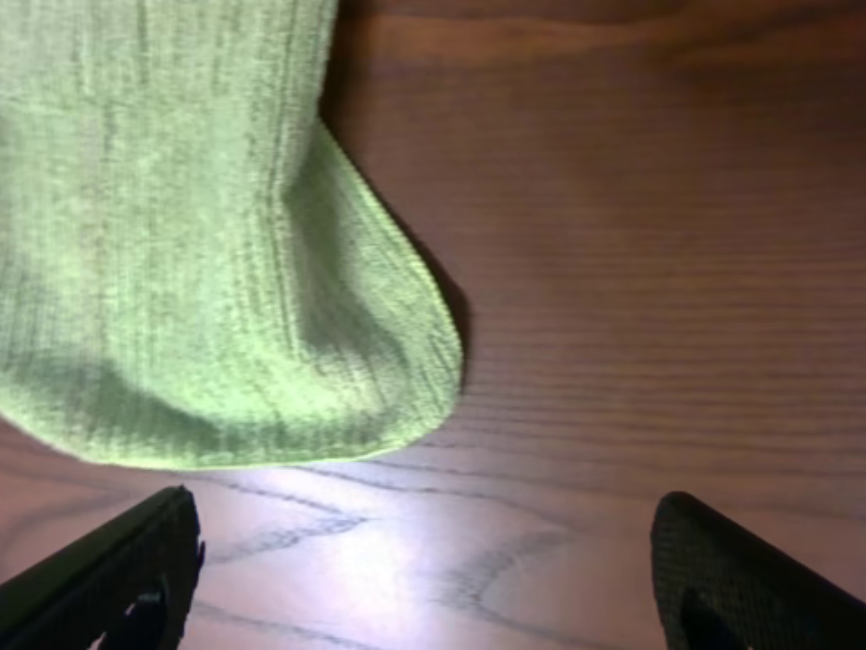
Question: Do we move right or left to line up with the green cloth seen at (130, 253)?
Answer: left

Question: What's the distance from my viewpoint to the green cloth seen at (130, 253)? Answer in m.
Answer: 0.244

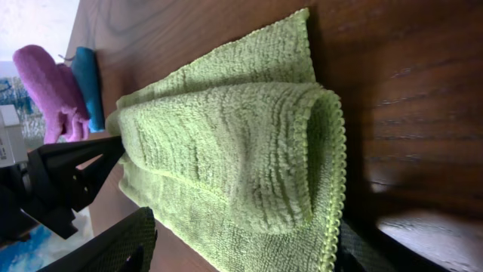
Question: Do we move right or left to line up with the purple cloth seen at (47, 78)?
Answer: left

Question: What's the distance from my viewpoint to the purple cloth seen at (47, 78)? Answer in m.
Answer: 0.374

